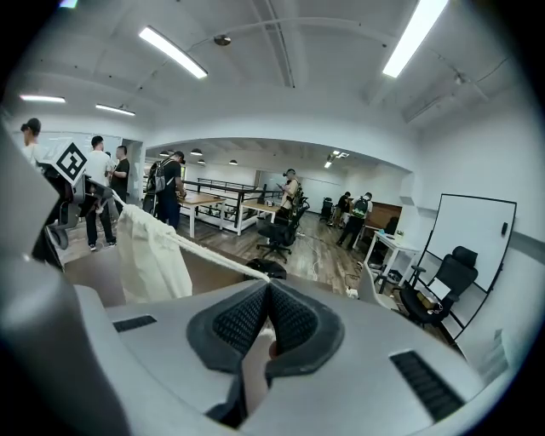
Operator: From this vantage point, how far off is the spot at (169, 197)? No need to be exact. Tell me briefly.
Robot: About 1.7 m.
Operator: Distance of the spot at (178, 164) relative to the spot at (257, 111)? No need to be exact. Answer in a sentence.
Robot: I get 1.9 m.
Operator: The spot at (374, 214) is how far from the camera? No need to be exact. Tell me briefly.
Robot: 3.4 m, roughly.
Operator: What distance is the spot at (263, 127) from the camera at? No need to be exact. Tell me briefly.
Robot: About 2.3 m from the camera.
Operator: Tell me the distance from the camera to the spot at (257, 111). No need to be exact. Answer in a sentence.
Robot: The spot at (257, 111) sits about 2.3 m away.
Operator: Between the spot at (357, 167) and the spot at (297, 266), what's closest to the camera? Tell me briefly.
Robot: Closer: the spot at (297, 266)
